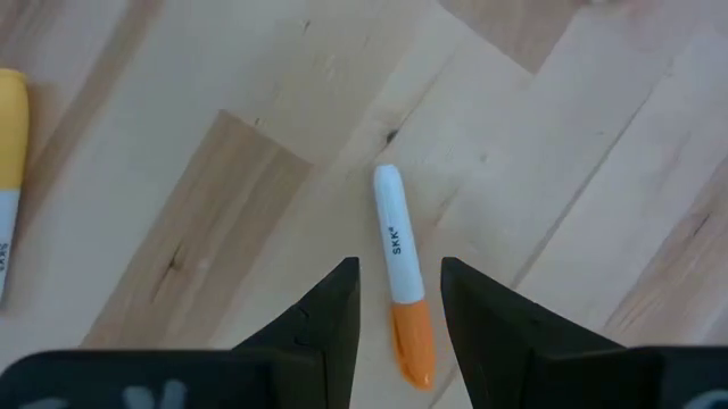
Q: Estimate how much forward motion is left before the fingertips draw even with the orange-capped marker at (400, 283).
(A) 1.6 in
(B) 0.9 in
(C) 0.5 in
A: B
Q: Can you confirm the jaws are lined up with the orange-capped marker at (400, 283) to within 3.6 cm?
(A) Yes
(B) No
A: A
